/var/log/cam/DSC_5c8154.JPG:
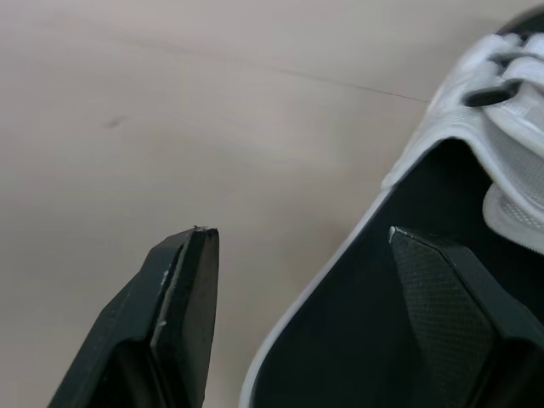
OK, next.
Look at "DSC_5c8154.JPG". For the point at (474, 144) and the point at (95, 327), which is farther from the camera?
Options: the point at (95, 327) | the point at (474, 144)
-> the point at (474, 144)
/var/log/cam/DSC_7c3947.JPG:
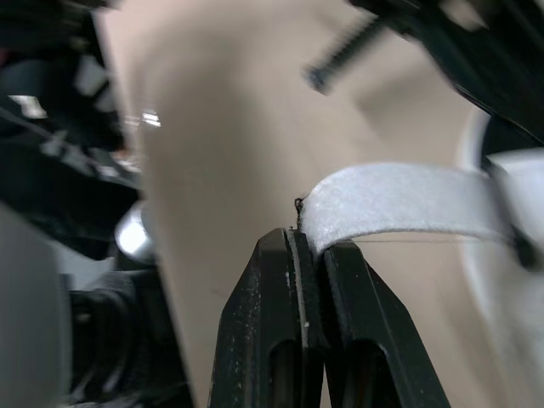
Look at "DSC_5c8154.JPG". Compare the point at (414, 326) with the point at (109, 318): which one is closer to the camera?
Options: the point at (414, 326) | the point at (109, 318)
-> the point at (109, 318)
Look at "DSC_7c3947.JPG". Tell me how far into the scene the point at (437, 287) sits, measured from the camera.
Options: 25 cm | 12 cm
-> 12 cm
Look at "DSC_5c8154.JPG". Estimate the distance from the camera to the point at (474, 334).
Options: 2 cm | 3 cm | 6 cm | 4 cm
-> 6 cm
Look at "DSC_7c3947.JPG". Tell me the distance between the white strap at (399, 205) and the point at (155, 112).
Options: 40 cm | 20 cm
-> 20 cm
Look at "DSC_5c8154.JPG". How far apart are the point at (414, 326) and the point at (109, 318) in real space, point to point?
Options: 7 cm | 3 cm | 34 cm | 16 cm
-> 7 cm
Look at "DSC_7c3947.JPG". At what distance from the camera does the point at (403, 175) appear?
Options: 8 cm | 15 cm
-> 8 cm
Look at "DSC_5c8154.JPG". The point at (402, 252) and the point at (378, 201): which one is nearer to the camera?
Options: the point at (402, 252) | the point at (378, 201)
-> the point at (402, 252)
